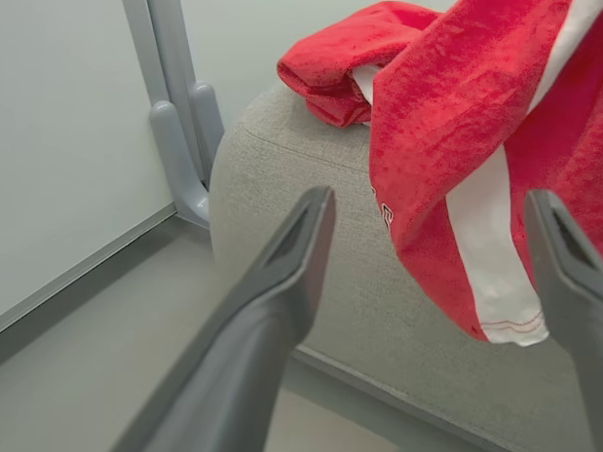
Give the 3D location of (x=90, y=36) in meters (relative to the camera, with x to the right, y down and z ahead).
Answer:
(-0.223, -0.204, 0.554)

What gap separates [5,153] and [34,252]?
121mm

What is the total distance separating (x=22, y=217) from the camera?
22.76 inches

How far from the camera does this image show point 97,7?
548mm

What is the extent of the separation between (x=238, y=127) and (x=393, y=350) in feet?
0.771

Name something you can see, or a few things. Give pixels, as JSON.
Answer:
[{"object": "hanging garment", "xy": [591, 95]}]

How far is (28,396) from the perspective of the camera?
23.04 inches

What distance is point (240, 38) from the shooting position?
718 mm

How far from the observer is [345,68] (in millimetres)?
340

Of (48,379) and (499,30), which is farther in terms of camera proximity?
(48,379)

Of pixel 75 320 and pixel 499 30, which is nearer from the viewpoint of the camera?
pixel 499 30

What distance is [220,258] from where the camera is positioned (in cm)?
49.8

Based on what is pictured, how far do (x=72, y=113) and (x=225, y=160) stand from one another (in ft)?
0.766

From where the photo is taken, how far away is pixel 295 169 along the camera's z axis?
39.5cm

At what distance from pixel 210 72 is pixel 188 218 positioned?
0.208 meters

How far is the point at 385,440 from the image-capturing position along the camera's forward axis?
19.91 inches

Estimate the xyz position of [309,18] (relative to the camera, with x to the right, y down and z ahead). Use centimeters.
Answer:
(1.1, -35.6, 81.6)

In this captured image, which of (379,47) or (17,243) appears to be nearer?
(379,47)
